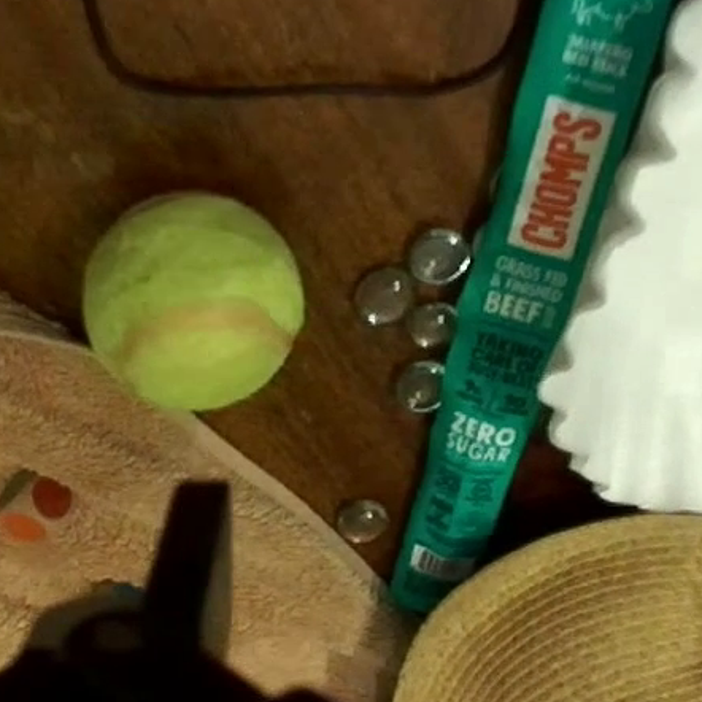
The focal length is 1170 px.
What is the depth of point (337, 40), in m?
0.335
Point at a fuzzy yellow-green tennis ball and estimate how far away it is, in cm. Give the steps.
Location: (192, 281)
Edge pixels: (117, 222), (272, 377)
Apparent size = √((272 − 117)² + (377 − 222)²) = 219 px
Actual size ≈ 6.1 cm
Distance = focal length × actual size ÷ apparent size = 1170 × 6.1 ÷ 219 = 32.6 cm
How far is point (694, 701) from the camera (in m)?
0.406
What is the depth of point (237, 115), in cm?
34.5
